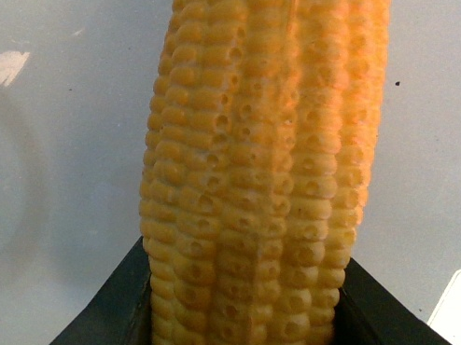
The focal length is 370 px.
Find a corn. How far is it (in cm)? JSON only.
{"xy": [264, 104], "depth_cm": 6.0}
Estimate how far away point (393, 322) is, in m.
0.063
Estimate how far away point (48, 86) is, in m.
0.114
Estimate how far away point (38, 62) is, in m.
0.113
